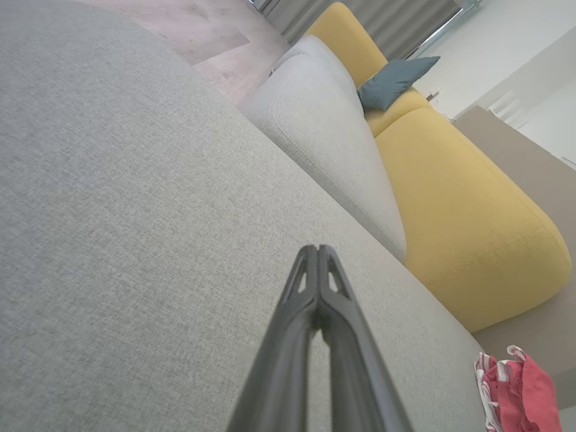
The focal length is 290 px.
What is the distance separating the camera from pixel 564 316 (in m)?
0.705

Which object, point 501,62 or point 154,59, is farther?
point 501,62

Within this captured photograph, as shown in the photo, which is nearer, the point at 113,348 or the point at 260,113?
the point at 113,348

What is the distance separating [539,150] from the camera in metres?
1.120

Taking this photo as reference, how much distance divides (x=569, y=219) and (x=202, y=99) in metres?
1.142

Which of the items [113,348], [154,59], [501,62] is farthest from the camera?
[501,62]

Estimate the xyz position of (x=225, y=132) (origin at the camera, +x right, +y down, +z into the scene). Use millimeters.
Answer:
(-72, -99, 359)

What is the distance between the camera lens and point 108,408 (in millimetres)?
140

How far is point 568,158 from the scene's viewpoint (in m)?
1.279

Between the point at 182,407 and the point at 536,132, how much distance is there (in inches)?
82.65

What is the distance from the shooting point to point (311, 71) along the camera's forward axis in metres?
1.164

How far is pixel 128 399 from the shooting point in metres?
0.146

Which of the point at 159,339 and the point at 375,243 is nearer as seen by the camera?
the point at 159,339

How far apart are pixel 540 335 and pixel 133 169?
1024 mm

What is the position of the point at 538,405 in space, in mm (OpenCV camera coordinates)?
(365, 278, 369)

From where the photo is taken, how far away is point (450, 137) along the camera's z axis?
45.49 inches

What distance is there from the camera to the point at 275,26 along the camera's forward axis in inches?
131.19

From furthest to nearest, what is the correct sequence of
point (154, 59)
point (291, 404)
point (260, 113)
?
point (260, 113) > point (154, 59) > point (291, 404)

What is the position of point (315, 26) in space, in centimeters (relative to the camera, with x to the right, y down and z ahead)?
(24.8, -166.0, 259.6)

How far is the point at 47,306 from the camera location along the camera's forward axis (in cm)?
14.6

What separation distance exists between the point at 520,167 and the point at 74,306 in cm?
149.9

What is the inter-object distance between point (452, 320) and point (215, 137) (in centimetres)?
60.7

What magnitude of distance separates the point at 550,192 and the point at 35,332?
1.365m
